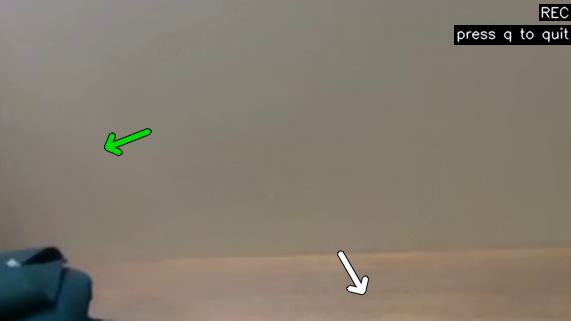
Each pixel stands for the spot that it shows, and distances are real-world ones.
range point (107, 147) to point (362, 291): 41.8 centimeters
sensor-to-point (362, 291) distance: 61.8 centimeters
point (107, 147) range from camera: 86.9 centimeters
